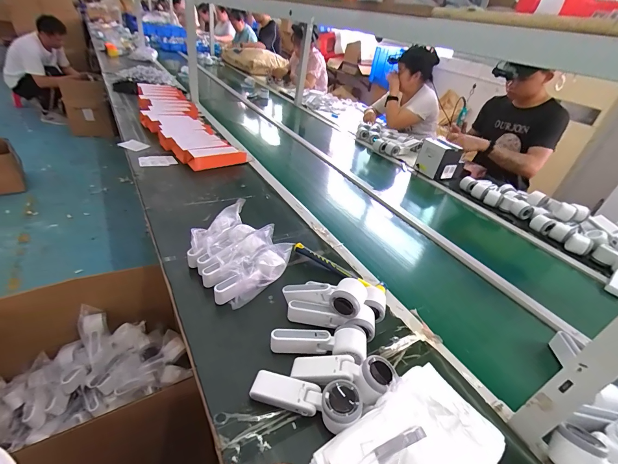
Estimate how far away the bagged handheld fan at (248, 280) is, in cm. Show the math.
Opposite edges: (217, 304), (292, 244)
Real size ≈ 20.4 cm
Size in pixels = √((292 − 217)² + (304 − 244)²) = 96 px
Focal length ≈ 310 px
Depth = focal length × real size / size in pixels = 310 × 20.4 / 96 = 65.9 cm
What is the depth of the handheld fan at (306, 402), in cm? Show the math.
Opposite edges: (257, 372), (361, 416)
Real size ≈ 16.8 cm
Size in pixels = √((361 − 257)² + (416 − 372)²) = 113 px
Depth = focal length × real size / size in pixels = 310 × 16.8 / 113 = 46.1 cm
